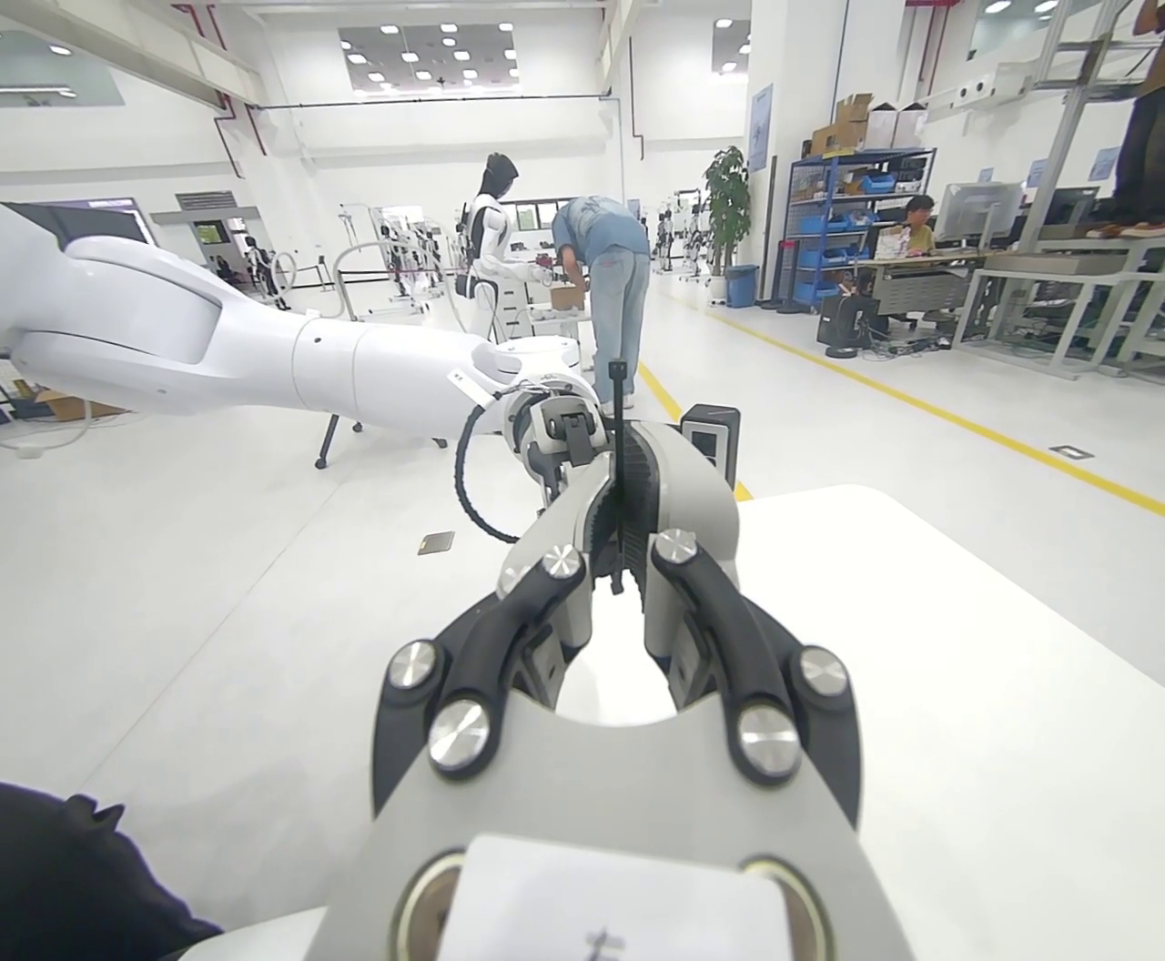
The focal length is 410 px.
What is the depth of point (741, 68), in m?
5.564
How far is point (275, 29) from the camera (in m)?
4.776
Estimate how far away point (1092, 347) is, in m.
2.842
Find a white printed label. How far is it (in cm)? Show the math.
Pixel: (528, 899)
Endpoints: (454, 897), (782, 897)
Apparent size = 782 − 454 = 328 px
Real size ≈ 3.6 cm
Distance = focal length × real size ÷ apparent size = 410 × 3.6 ÷ 328 = 4.5 cm
